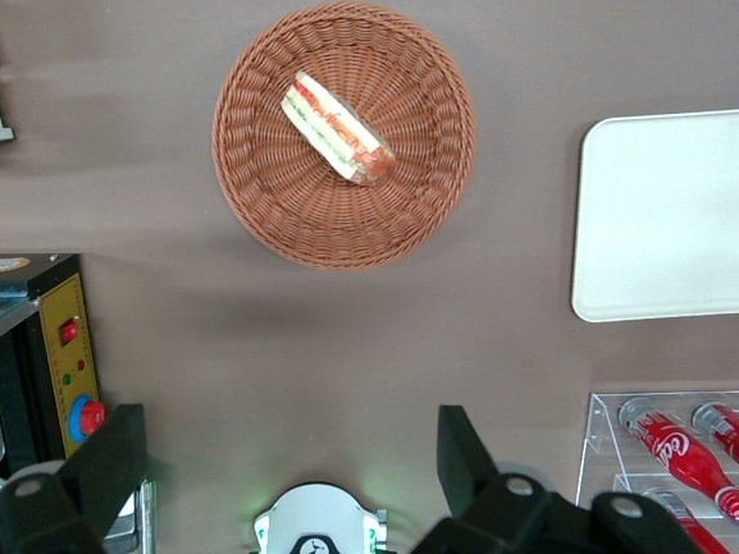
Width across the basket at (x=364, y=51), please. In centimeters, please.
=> About 29 centimeters.
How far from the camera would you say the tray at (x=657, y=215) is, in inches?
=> Approximately 25 inches.
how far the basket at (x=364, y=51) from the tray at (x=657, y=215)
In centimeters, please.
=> Roughly 43 centimeters.
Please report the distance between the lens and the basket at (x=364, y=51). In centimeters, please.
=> Roughly 56 centimeters from the viewpoint.
